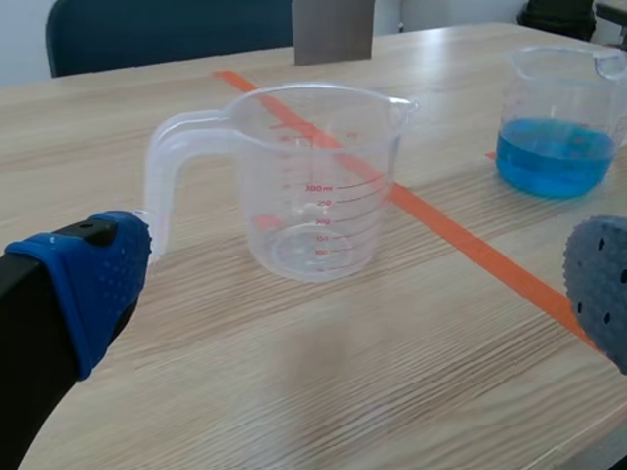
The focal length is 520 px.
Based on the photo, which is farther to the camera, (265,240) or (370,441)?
(265,240)

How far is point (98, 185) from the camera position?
378 mm

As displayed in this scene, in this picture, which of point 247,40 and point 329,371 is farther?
point 247,40

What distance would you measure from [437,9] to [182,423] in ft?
8.697

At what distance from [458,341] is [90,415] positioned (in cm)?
16.9

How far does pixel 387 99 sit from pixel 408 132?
0.197m

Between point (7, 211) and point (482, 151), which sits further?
point (482, 151)

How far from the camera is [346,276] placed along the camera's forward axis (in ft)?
0.959

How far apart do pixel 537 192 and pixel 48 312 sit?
35.3 centimetres

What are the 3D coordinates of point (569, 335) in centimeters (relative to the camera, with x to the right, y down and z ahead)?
(12.7, 5.0, 25.7)

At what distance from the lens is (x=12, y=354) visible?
0.243ft

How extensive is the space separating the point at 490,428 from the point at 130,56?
649mm

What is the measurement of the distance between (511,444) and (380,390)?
5.6 cm

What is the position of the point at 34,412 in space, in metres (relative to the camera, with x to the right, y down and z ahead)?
(-0.044, 0.028, 0.081)

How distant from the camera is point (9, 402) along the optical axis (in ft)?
0.243

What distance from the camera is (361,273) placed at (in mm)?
295

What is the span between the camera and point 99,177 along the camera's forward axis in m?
0.388

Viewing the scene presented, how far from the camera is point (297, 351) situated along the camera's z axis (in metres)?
0.245

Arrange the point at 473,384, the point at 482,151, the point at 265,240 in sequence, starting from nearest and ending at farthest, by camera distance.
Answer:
the point at 473,384, the point at 265,240, the point at 482,151

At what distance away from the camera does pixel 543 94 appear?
1.087 ft

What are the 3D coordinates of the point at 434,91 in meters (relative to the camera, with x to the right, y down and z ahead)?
(0.133, -0.157, 0.571)

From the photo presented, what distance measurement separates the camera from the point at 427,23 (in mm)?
2530

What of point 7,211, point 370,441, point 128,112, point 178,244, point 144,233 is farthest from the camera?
point 128,112
